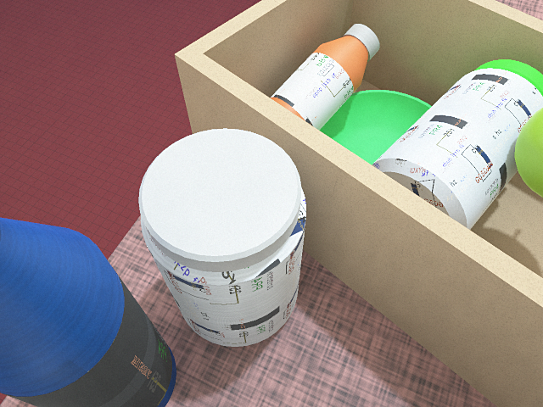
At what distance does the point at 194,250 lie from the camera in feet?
0.66

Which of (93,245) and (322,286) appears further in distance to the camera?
(322,286)

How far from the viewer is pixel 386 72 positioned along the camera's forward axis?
42.4cm

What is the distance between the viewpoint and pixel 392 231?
244 millimetres

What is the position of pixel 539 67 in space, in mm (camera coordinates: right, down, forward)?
(193, -98, 321)

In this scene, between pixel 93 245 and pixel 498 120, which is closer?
pixel 93 245

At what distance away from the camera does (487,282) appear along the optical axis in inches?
8.44

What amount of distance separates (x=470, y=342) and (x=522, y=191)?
0.17m

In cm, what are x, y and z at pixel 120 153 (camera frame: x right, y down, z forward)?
(-49.4, -16.5, 144.8)

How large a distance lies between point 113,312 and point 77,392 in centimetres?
3.9

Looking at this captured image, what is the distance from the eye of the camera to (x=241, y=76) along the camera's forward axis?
34.2 centimetres

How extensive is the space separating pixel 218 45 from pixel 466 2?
0.612 ft

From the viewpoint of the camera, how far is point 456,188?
256mm

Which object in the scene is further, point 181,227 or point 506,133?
point 506,133

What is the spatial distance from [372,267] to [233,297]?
103 millimetres

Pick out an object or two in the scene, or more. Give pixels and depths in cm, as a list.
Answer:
- jar (226,232): 20.6 cm

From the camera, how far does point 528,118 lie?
0.947ft

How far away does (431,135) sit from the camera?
27.6cm
